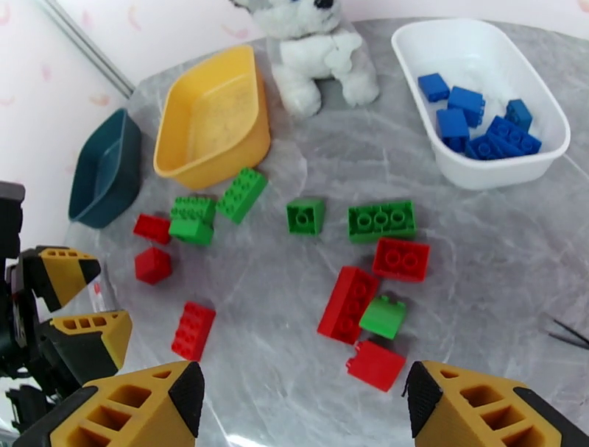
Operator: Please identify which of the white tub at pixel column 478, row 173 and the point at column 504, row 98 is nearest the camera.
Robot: the white tub at pixel column 478, row 173
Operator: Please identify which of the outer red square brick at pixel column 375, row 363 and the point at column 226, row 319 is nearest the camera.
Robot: the outer red square brick at pixel column 375, row 363
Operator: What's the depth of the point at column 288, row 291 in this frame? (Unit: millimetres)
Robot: 310 millimetres
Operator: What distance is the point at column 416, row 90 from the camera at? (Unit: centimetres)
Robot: 27.4 centimetres
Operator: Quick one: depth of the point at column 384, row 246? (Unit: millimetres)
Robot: 276 millimetres
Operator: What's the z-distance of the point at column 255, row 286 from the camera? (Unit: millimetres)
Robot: 325 millimetres
